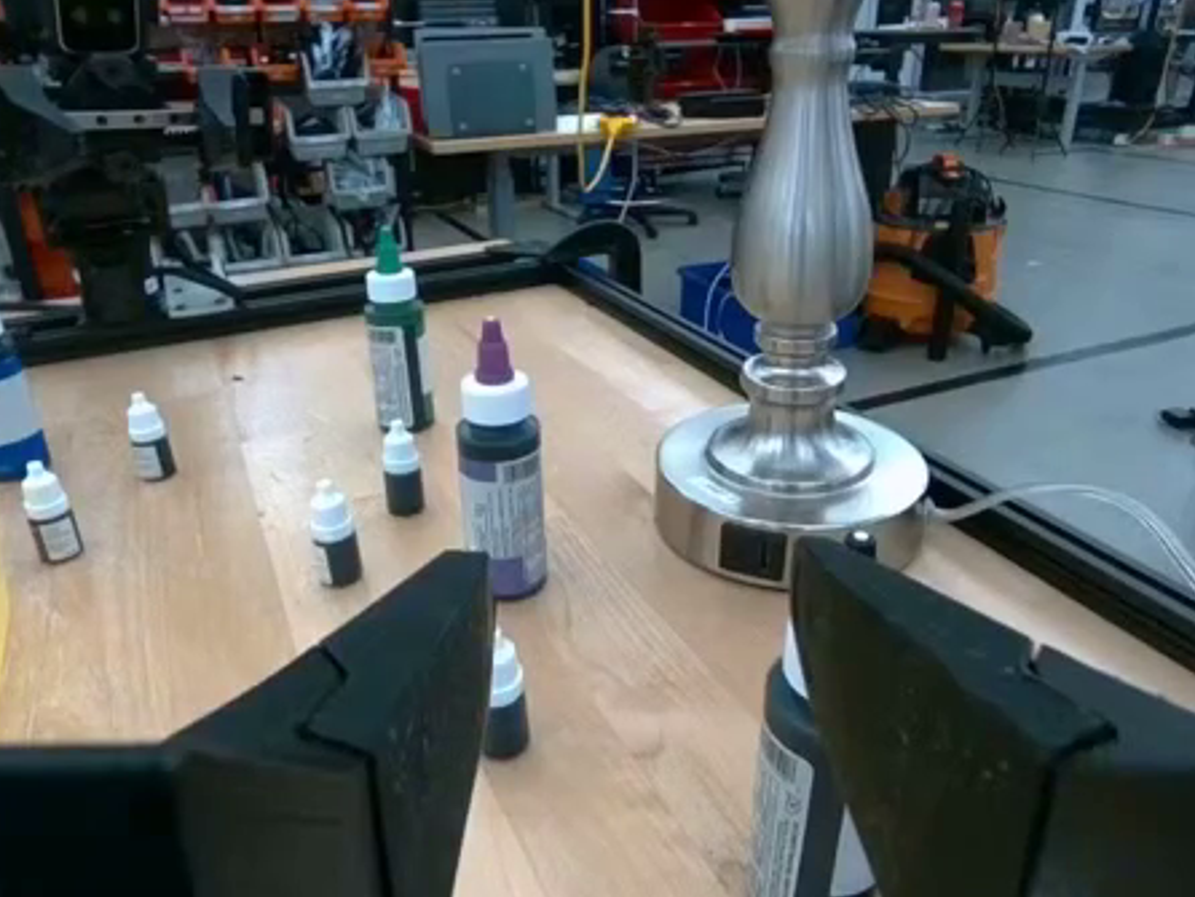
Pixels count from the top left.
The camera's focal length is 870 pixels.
Which would survive longer if the image were gradually cropped from the right: the white cap at pixel (333, 523) or the small bottle at pixel (54, 526)?
The small bottle.

From the camera's view, does putting your hand on the left side of the purple-tipped bottle at pixel (499, 427) and pushing move the purple-tipped bottle at pixel (499, 427) toward the small bottle at pixel (54, 526)?
No.

